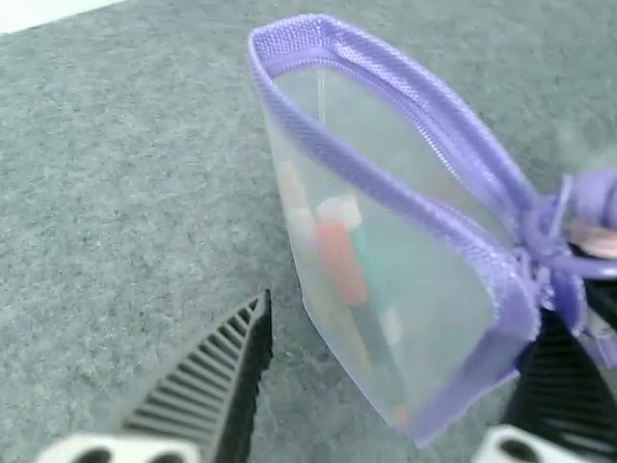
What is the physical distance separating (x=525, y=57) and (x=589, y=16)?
112mm

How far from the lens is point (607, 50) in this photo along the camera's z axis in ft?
1.48

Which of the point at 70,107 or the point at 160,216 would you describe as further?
the point at 70,107

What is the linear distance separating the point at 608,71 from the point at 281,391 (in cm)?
44.4

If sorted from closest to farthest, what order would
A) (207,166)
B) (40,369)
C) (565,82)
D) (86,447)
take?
(86,447) < (40,369) < (207,166) < (565,82)

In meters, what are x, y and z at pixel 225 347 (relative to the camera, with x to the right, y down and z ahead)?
(-0.018, 0.026, 0.097)

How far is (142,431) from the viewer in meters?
0.08

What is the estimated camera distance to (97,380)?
289mm

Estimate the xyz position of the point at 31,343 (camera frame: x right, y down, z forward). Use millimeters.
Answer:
(-186, 75, 295)

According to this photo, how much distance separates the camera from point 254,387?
101 mm

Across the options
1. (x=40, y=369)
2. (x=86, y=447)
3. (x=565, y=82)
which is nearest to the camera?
(x=86, y=447)

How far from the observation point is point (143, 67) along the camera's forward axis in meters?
0.40

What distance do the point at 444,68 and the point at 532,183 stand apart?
141 millimetres

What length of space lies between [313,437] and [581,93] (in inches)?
15.80

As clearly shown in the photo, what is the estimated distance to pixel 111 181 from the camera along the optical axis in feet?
1.14

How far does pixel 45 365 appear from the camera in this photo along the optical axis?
0.29 metres

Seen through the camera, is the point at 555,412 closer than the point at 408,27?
Yes

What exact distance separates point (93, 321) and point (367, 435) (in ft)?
0.67

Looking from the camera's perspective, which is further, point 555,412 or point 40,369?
point 40,369

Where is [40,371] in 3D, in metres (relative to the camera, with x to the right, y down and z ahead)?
(-0.176, 0.092, 0.288)

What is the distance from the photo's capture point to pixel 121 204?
34.0cm

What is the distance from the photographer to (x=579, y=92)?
1.394 feet

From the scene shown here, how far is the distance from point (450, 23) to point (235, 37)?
22.1 cm
